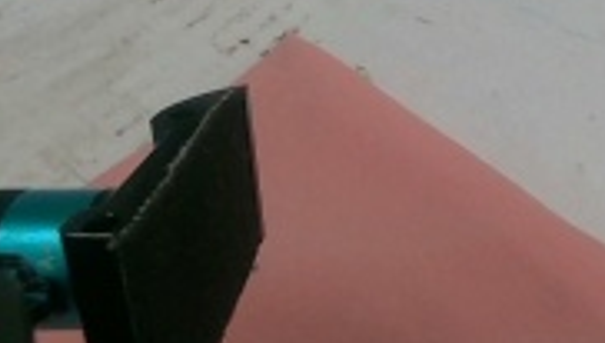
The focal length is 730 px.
Need depth of point (410, 104) from the camera.
Roughly 21.3 centimetres.
Do you think point (94, 291) or point (520, 208) is closer to the camera?
Point (94, 291).
Compute the depth of point (503, 331) in camera coordinates.
Roughly 16.2 centimetres.
In the actual world, point (254, 228) is how far from point (503, 331)?
Roughly 8.0 centimetres.
What's the distance from my viewpoint to point (400, 18)?
Roughly 23.7 centimetres.
For point (254, 228) and point (51, 194), whose distance to the camera is larger?
Point (254, 228).
What distance is there between point (51, 194) and point (400, 18)?
Roughly 17.1 centimetres.
